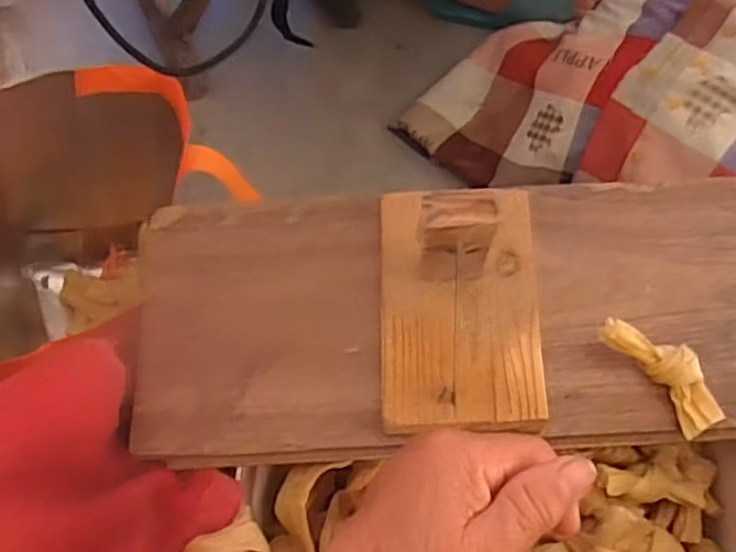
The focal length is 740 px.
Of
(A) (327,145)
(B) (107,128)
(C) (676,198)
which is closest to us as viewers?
(C) (676,198)

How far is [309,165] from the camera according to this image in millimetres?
853

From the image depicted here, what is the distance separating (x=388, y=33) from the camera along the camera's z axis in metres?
0.908

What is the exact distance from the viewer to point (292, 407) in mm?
424

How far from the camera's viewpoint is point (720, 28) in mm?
636

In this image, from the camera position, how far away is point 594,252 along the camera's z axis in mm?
443

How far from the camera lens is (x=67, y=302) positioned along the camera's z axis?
781 mm

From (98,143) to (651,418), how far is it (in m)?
0.486

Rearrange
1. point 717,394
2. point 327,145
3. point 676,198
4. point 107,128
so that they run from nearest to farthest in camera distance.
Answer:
1. point 717,394
2. point 676,198
3. point 107,128
4. point 327,145

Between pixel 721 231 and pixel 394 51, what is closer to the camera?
pixel 721 231

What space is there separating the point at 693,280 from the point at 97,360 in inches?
13.40

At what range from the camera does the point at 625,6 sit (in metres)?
0.729

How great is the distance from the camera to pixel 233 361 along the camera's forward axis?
431 millimetres

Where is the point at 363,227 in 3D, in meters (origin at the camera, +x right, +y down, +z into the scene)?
(-0.003, -0.030, 0.458)

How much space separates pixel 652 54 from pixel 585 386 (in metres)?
0.393

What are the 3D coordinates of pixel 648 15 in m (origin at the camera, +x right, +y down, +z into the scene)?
(0.269, -0.250, 0.694)

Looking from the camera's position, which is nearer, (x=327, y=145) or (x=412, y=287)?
(x=412, y=287)

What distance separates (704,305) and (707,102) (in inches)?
11.18

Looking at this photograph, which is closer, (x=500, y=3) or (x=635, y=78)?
(x=635, y=78)

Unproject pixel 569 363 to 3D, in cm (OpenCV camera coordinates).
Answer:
(11.6, 5.0, 41.9)

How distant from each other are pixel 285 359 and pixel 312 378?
2.0cm

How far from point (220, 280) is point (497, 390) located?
17.7 centimetres

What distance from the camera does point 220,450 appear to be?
0.413 m
